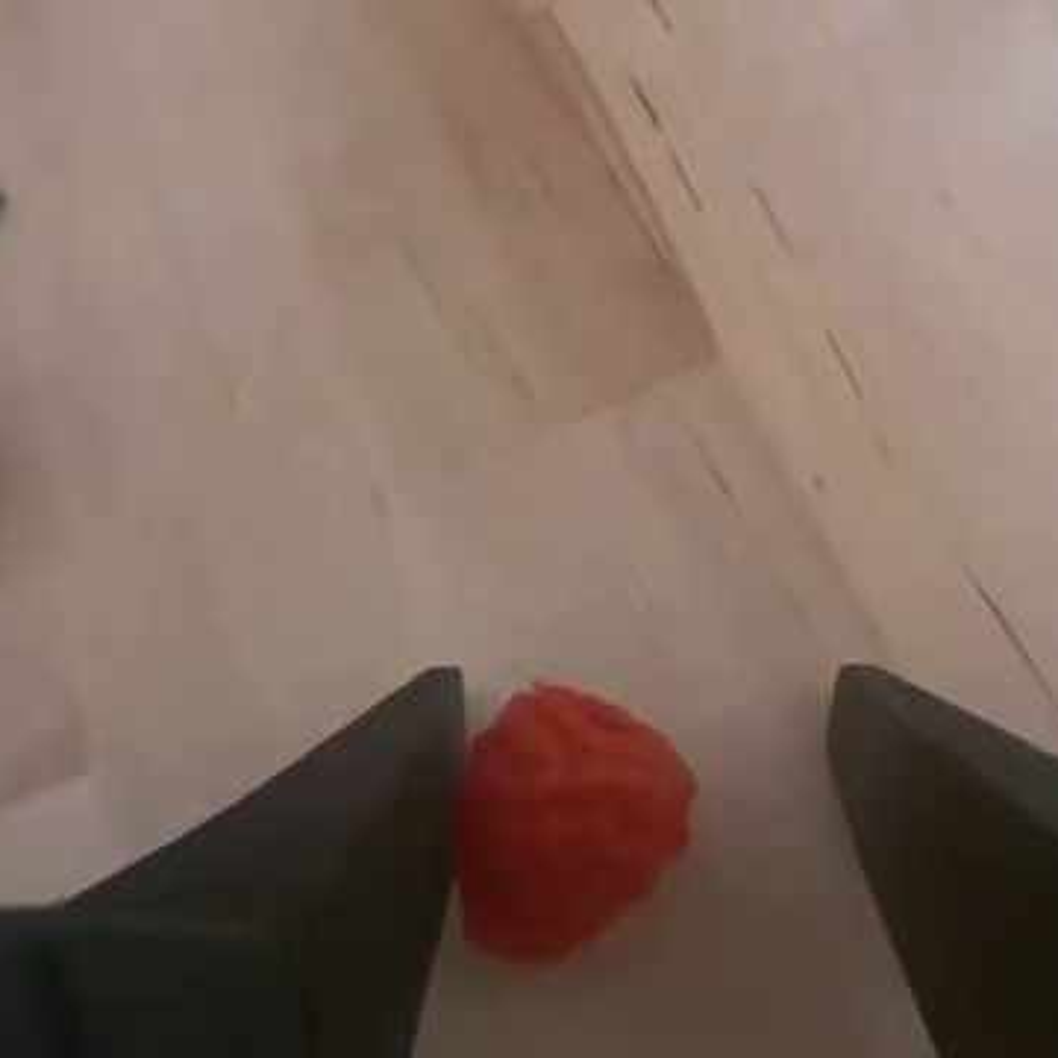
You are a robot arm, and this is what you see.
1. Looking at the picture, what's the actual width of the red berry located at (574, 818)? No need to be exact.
26 millimetres
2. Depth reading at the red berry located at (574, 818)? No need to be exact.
90 millimetres
